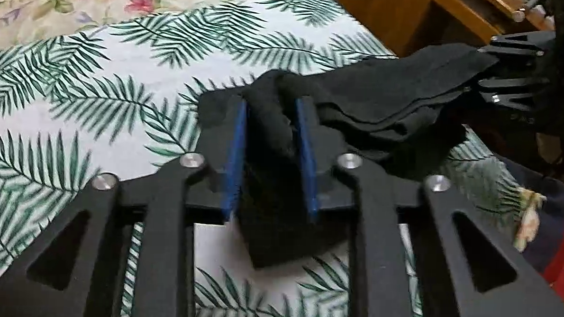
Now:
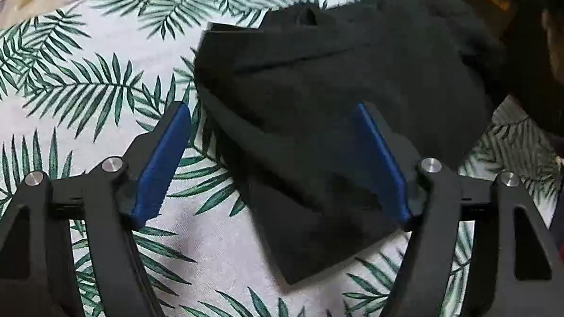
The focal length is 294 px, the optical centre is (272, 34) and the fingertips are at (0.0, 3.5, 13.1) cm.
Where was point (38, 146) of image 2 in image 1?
[62, 144]
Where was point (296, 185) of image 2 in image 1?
[266, 188]
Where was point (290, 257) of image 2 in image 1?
[256, 243]
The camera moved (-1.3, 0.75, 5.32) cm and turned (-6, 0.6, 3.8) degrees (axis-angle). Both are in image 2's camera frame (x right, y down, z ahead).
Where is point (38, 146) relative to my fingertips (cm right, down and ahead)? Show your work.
Same point in image 1: (62, 144)
Lens distortion: too large to triangulate
Depth by eye ≈ 14.4 cm
Right of the camera ≈ -16.3 cm
Down from the camera ≈ 7.8 cm
Offset = (right, down, depth) - fingertips = (-16.3, 7.8, 14.4) - (0.0, 3.5, 13.1) = (-16.3, 4.3, 1.3) cm
Would the fingertips close on that exact spot? no
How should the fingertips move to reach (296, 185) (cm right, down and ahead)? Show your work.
Same point in image 1: (266, 188)
Lens distortion: too large to triangulate
Depth by eye ≈ 13.5 cm
Right of the camera ≈ 1.2 cm
Down from the camera ≈ 7.7 cm
Offset = (right, down, depth) - fingertips = (1.2, 7.7, 13.5) - (0.0, 3.5, 13.1) = (1.2, 4.2, 0.4) cm
Would the fingertips close on that exact spot? no
